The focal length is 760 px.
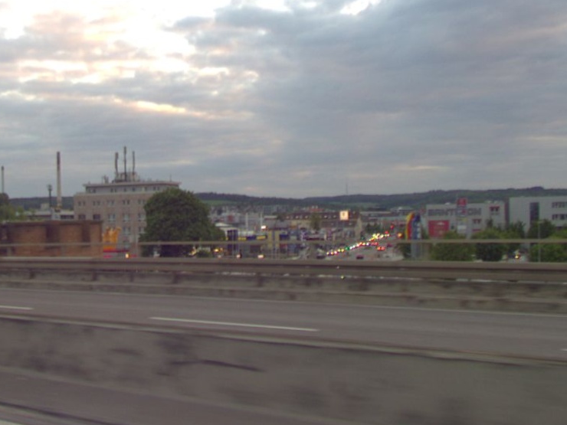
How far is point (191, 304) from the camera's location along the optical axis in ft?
50.9

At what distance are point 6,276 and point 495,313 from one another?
1382 centimetres

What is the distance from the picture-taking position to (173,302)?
1602cm

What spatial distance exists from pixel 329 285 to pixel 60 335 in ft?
31.4

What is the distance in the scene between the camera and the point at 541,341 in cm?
1019

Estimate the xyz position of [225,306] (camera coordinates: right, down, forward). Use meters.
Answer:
(-1.15, 1.79, 14.97)

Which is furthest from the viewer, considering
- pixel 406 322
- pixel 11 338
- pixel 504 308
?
pixel 504 308

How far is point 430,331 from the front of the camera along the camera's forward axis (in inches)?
435

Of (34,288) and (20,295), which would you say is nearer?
(20,295)

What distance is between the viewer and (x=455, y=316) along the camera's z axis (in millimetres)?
13163

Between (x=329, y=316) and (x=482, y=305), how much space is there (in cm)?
285

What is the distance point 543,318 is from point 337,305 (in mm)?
3716

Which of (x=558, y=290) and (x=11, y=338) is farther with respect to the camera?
(x=558, y=290)

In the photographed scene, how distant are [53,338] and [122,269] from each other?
462 inches

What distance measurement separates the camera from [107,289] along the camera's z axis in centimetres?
1848

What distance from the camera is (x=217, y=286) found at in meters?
17.6

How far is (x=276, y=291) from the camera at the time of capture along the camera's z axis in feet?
54.1

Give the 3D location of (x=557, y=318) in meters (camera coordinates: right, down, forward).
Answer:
(4.05, 1.60, 12.82)

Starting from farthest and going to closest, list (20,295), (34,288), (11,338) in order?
(34,288) > (20,295) > (11,338)

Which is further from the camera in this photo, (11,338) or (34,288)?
(34,288)

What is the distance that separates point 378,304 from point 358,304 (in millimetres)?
384

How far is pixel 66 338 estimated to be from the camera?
23.5 feet

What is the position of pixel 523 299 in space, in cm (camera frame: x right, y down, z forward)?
(390, 144, 1398)
